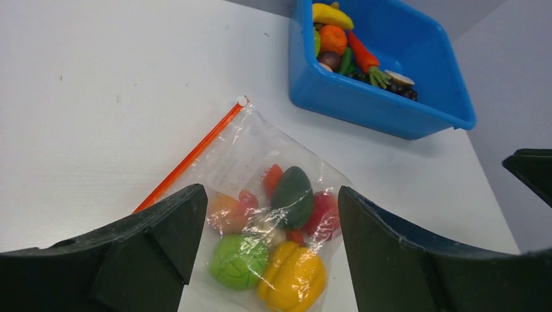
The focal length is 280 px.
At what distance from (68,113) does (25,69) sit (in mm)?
80

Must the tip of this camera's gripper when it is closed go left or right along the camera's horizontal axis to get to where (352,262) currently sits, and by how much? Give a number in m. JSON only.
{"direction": "right", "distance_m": 0.035}

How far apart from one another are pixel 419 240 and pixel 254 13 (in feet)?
2.061

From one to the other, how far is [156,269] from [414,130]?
23.96 inches

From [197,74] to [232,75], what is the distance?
63 mm

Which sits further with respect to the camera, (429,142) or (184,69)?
(429,142)

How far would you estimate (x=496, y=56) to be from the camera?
29.60 inches

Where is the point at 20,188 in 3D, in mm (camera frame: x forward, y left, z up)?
(317, 295, -33)

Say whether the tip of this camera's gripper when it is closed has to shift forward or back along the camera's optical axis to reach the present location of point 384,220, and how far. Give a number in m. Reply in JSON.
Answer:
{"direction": "back", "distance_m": 0.052}

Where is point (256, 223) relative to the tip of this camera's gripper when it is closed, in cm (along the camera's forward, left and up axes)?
(20.5, 2.5, -6.5)

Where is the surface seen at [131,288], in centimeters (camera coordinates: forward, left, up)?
(8.0, 4.2, -3.7)

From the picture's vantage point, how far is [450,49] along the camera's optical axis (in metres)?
0.650

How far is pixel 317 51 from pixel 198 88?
9.96 inches

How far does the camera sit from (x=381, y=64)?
0.725 metres

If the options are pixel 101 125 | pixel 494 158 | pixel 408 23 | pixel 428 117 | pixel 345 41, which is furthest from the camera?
pixel 494 158

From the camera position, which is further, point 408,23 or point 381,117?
point 408,23

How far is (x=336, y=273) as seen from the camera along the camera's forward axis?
1.435 ft

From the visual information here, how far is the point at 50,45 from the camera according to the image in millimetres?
396

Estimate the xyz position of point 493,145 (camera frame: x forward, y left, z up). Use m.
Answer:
(0.746, -0.571, 0.038)

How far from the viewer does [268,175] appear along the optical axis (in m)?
0.396

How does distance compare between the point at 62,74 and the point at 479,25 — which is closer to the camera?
the point at 62,74

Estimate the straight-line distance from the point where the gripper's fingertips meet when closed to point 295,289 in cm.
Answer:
22.0

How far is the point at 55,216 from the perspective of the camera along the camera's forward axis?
1.050ft

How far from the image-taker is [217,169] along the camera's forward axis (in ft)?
1.272

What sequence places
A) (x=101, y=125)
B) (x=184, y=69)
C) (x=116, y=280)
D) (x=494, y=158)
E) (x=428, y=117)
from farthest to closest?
(x=494, y=158)
(x=428, y=117)
(x=184, y=69)
(x=101, y=125)
(x=116, y=280)

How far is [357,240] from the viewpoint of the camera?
0.363 feet

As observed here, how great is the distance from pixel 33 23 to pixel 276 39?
1.315 ft
